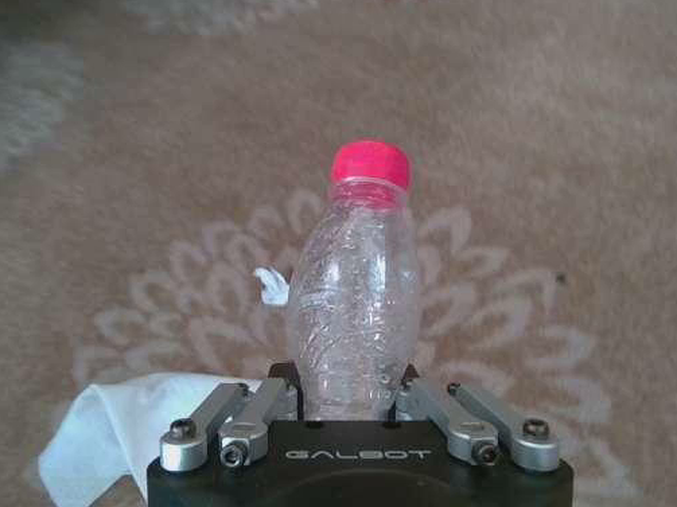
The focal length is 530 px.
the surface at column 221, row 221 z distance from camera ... 53.4 centimetres.
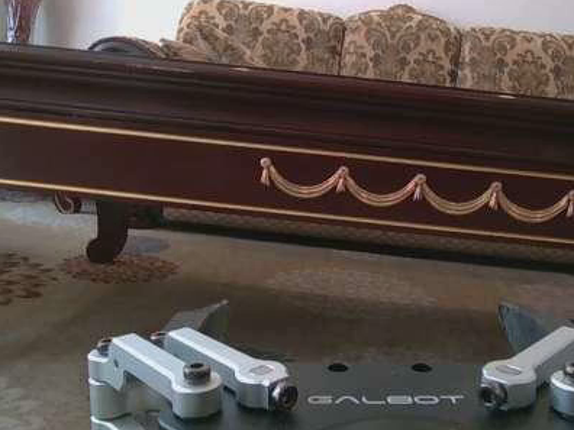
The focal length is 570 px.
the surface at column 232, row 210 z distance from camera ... 84.2 centimetres.
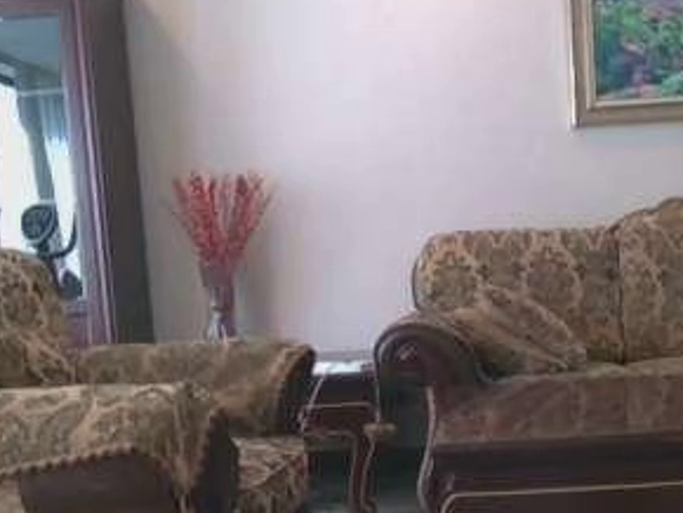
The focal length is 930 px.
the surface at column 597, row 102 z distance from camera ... 374.4 centimetres.
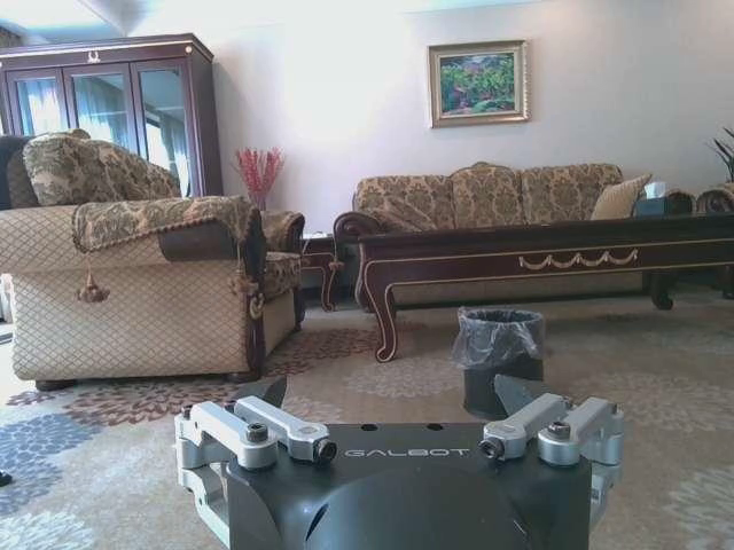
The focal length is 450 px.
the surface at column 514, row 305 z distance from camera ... 281.4 centimetres.
